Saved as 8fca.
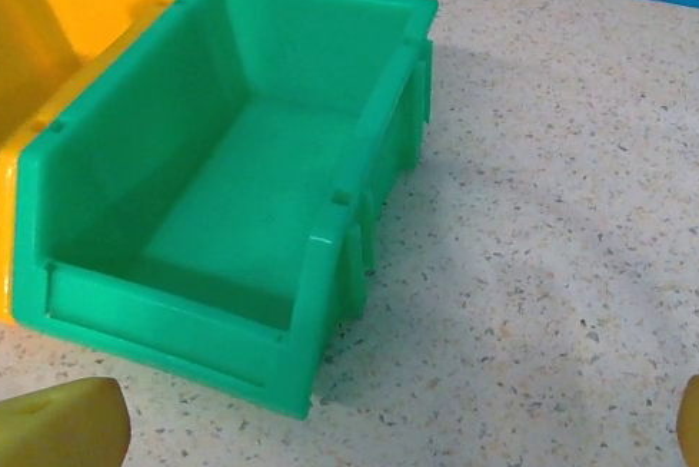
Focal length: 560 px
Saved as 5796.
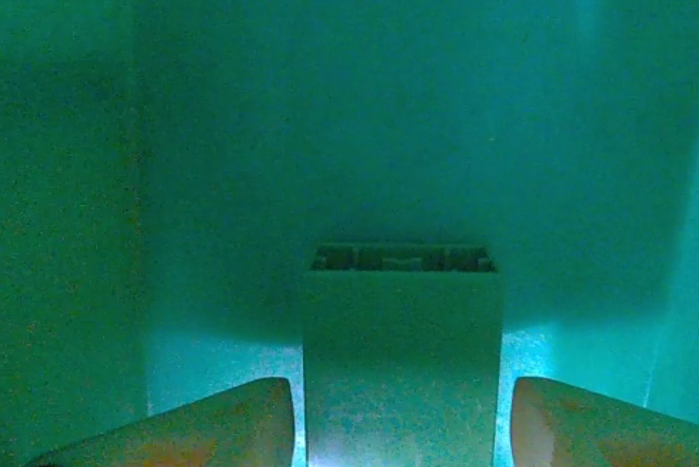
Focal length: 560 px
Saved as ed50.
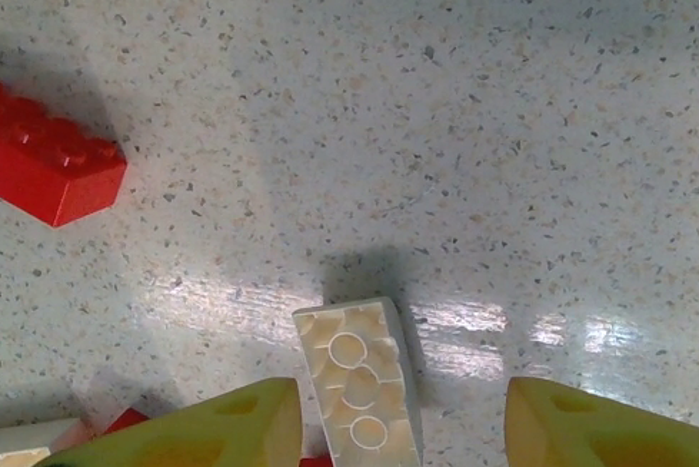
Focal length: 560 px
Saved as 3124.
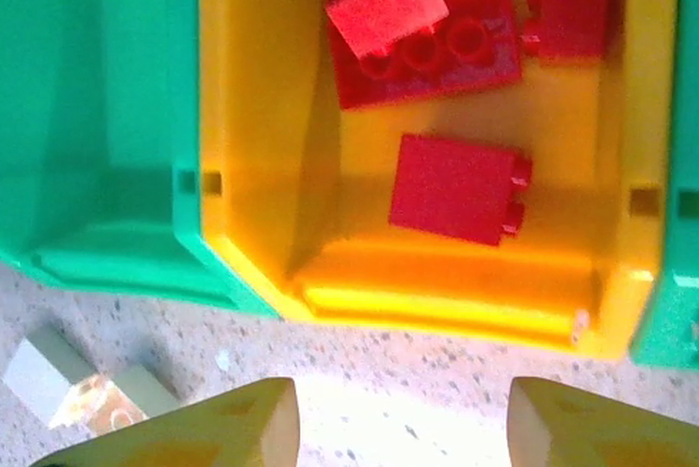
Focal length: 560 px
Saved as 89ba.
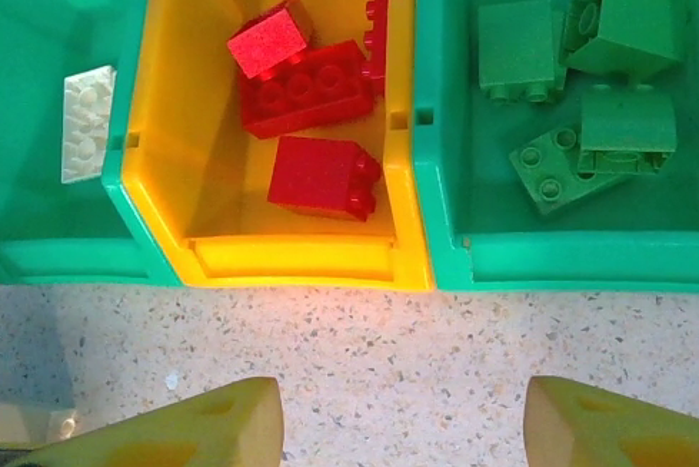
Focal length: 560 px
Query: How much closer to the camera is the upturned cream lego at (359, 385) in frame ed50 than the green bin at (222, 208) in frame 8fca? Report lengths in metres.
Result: 0.086 m
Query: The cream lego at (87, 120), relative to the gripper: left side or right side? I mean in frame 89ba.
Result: left
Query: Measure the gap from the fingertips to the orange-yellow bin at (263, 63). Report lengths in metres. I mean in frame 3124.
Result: 0.116 m
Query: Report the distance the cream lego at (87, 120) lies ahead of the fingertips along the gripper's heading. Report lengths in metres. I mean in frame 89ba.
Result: 0.228 m
